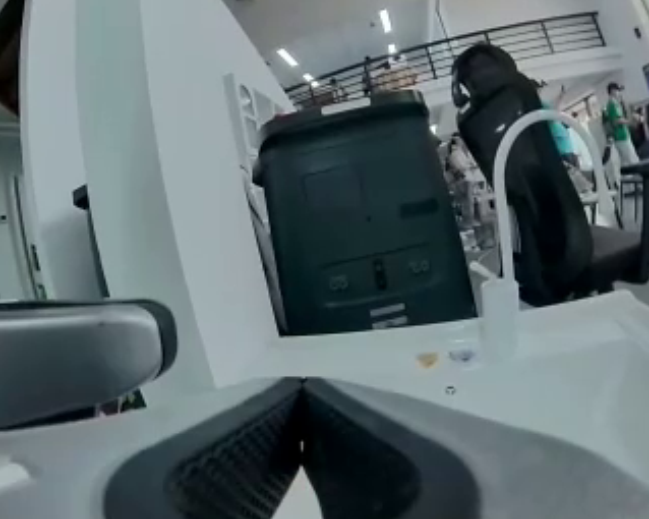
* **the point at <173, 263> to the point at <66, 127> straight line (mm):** 1154
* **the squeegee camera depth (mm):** No squeegee in this image
